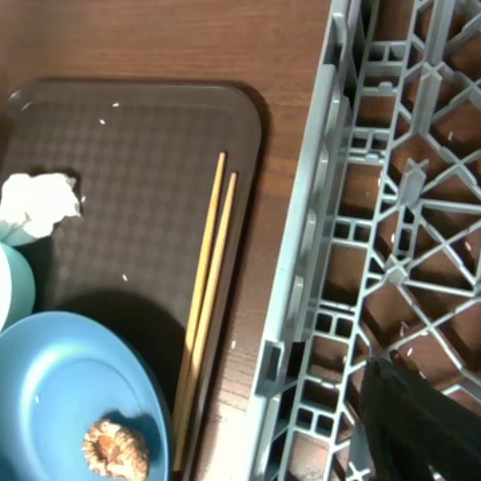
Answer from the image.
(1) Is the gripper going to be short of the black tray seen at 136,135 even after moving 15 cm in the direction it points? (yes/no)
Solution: Yes.
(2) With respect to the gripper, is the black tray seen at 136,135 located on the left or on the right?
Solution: Left.
